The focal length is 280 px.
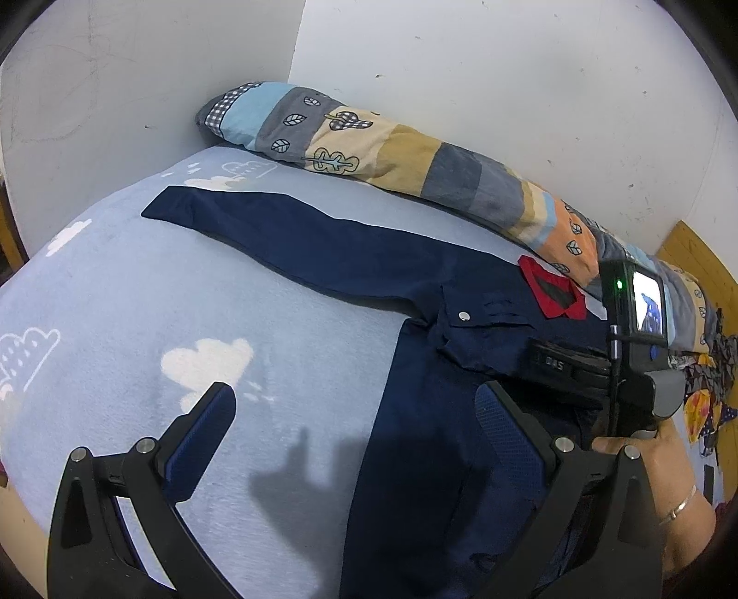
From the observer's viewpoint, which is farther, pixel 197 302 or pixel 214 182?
pixel 214 182

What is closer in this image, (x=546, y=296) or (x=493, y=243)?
(x=546, y=296)

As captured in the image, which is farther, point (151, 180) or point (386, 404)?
point (151, 180)

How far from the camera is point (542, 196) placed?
533 mm

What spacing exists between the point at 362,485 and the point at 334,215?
1.340 ft

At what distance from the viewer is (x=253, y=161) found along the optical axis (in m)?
0.579

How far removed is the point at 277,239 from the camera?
0.363 m

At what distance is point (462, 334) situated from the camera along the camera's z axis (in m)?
0.299

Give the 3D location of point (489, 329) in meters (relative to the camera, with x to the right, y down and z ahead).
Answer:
(0.155, 0.034, 0.302)

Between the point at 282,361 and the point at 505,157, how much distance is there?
3.453ft

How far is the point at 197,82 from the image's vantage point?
480 millimetres

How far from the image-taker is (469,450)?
211 mm

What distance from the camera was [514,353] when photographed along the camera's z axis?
11.01 inches

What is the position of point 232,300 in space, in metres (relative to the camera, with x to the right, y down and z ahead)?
(-0.136, 0.000, 0.293)

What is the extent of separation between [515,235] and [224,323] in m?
0.585

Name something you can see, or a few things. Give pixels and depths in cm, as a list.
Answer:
- navy jacket (415, 415): 22.6 cm
- bed (116, 300): 24.5 cm
- patchwork bolster (415, 157): 52.8 cm

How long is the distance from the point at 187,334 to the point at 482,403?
0.868 feet

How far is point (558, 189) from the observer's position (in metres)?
0.847
